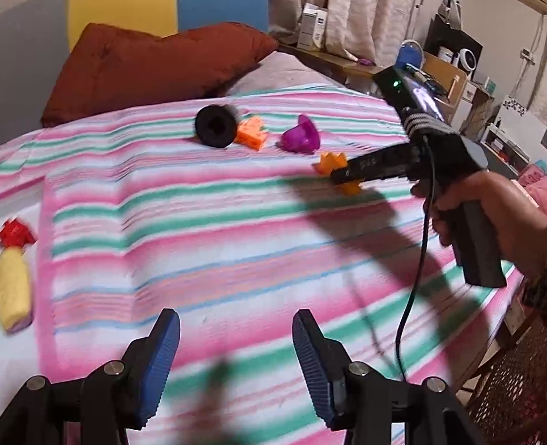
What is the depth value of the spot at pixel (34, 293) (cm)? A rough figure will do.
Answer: 14
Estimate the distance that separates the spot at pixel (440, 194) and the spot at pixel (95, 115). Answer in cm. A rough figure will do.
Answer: 52
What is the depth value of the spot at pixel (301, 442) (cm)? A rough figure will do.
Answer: 13
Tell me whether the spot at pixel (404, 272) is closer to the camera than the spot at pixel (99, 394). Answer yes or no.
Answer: no
